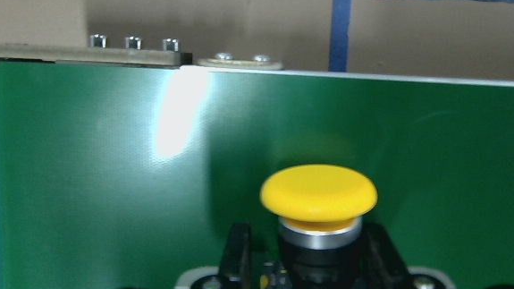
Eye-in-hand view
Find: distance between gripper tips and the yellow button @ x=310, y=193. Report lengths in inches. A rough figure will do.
1

